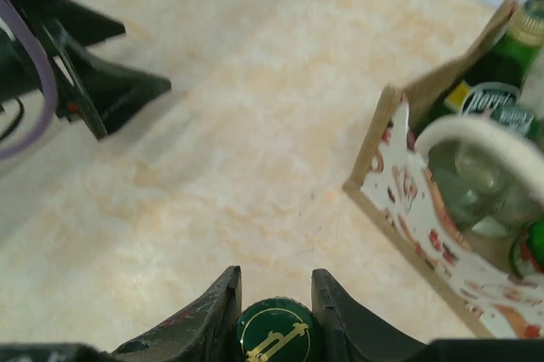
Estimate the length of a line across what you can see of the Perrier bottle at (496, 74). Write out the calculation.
Real span ≈ 3.8 cm
Endpoints: (478, 58), (518, 94)
Span in pixels = √((518 − 478)² + (94 − 58)²) = 54 px
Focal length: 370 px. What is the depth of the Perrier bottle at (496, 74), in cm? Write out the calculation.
Depth = focal length × real span ÷ span in pixels = 370 × 3.8 ÷ 54 = 26.0 cm
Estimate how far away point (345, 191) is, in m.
0.380
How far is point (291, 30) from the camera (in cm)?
46.1
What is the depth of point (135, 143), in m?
0.403
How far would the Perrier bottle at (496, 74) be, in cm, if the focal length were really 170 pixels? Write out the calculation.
Depth = focal length × real span ÷ span in pixels = 170 × 3.8 ÷ 54 = 12.0 cm
